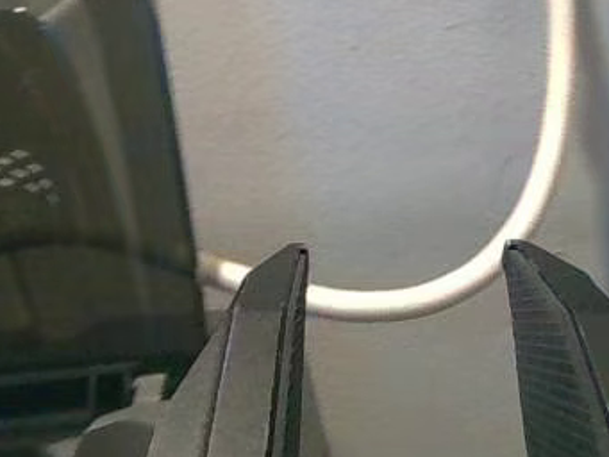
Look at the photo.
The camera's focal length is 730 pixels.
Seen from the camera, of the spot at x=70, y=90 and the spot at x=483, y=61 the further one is the spot at x=483, y=61.
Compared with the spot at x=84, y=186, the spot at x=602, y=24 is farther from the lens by 7.9 centimetres.
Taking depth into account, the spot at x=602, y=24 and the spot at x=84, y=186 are 38.4 centimetres apart.
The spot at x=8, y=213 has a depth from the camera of 45.6 centimetres.
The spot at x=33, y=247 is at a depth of 45.8 centimetres.
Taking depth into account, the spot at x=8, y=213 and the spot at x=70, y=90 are 9.1 centimetres apart.
